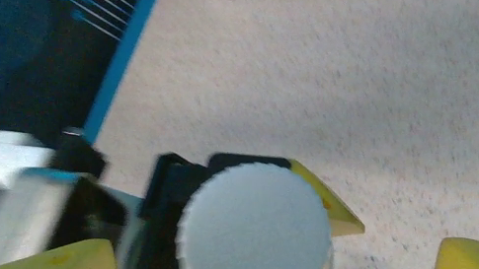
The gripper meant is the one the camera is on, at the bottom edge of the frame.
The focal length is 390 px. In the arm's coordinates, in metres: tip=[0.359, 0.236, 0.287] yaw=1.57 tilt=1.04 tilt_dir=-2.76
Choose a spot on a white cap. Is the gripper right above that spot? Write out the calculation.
White cap: at (255, 249)
Going straight down, the gripper lands at: (289, 261)
Gap right in the image ≈ -0.009 m
Gap up in the image ≈ 0.003 m
Image right, in the arm's axes = (cos(yaw), sin(yaw)) = (cos(1.57), sin(1.57)) = (0.001, 1.000)
Image up, in the arm's axes = (-sin(yaw), cos(yaw)) = (-1.000, 0.001)
Move = gap right × image right + gap up × image up = -0.009 × (0.001, 1.000) + 0.003 × (-1.000, 0.001) = (-0.003, -0.009) m
Target = tip + move = (0.359, 0.236) + (-0.003, -0.009) = (0.356, 0.227) m
Length of the move = √((-0.003)² + (-0.009)²) = 0.009 m
Lined up (within 0.02 m)? 0.009 < 0.02, so yes
